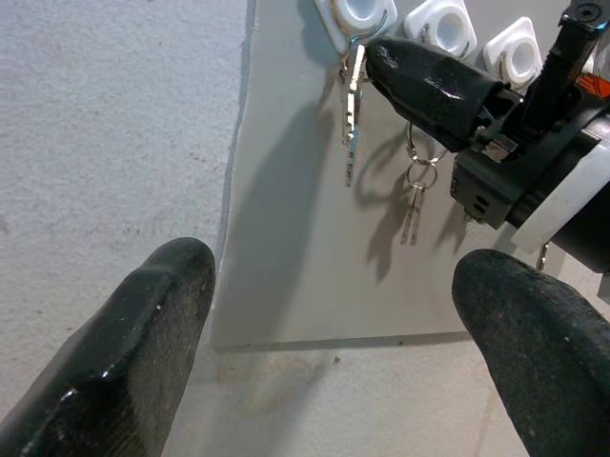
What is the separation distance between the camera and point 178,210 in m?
0.203

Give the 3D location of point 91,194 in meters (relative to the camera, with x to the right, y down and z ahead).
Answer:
(-0.105, -0.017, 0.185)

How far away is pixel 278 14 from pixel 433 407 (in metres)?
0.323

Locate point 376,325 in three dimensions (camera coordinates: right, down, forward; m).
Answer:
(0.048, 0.069, 0.280)

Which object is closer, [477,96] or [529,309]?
[529,309]

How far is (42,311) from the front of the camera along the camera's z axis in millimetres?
191

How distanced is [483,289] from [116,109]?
0.173 meters

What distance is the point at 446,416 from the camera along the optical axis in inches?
13.60

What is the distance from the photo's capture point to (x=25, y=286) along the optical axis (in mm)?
185

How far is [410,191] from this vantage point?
0.252 meters

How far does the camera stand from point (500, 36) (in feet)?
0.779

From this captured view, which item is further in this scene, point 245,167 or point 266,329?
point 266,329

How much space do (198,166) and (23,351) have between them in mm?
128

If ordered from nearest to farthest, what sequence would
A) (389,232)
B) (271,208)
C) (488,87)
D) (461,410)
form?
(488,87) < (271,208) < (389,232) < (461,410)

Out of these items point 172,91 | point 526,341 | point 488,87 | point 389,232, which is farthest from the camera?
point 389,232

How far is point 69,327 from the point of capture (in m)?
0.198

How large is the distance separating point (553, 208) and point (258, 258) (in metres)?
0.149

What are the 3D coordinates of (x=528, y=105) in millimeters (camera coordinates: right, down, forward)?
(82, -47, 143)

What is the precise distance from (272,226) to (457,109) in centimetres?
11.4

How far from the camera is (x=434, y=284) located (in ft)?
0.943

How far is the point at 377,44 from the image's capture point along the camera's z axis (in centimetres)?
18.1

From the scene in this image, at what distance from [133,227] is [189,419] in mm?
130

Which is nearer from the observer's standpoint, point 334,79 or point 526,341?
point 526,341
